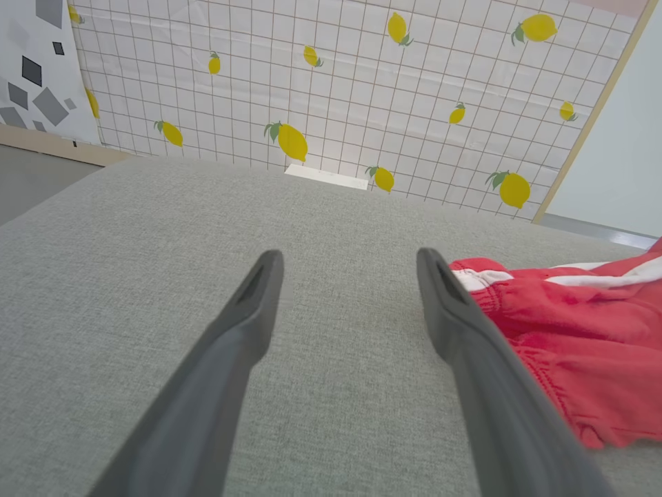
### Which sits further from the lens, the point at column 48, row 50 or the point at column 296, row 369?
That would be the point at column 48, row 50.

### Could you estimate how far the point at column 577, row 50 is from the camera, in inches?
25.6 in, roughly.

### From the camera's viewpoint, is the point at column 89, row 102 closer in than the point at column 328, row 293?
No

